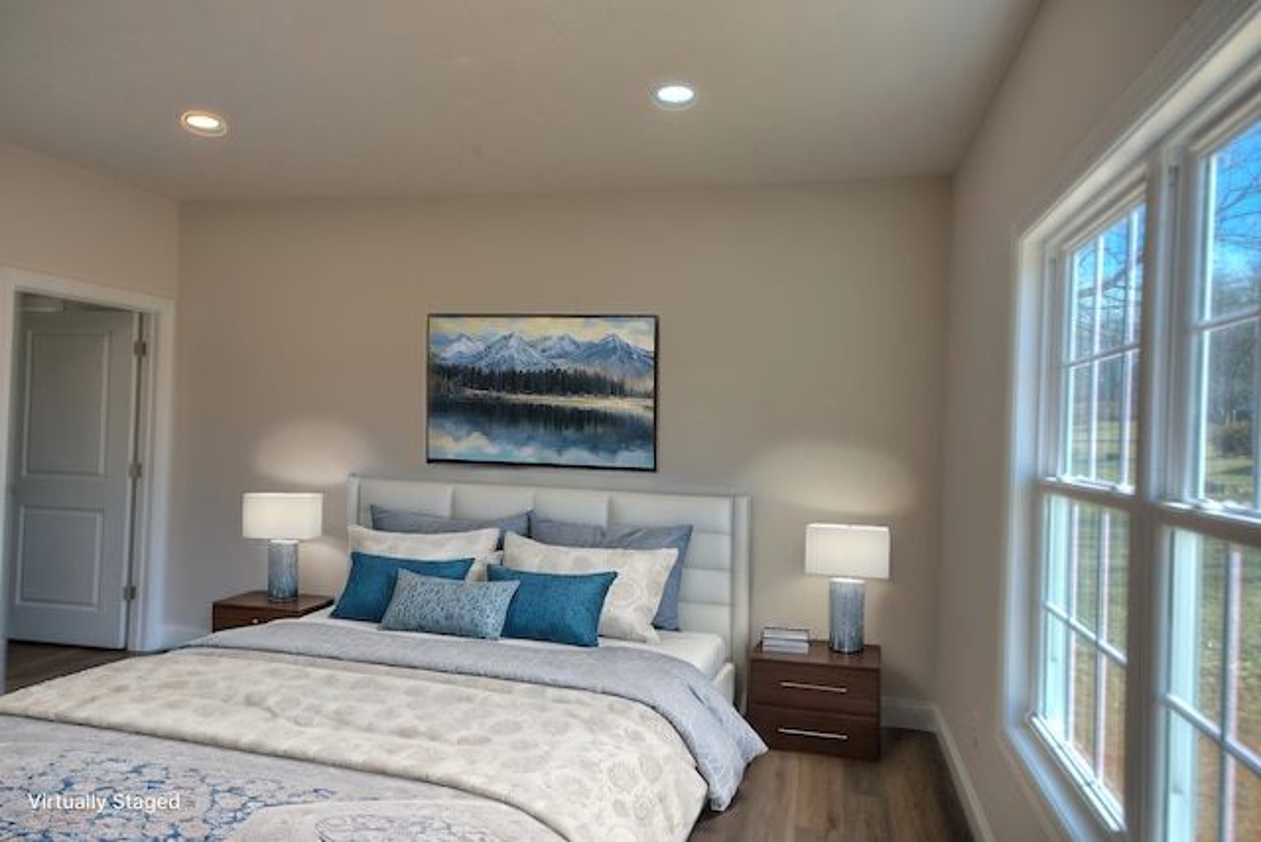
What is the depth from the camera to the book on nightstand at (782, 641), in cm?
369.5
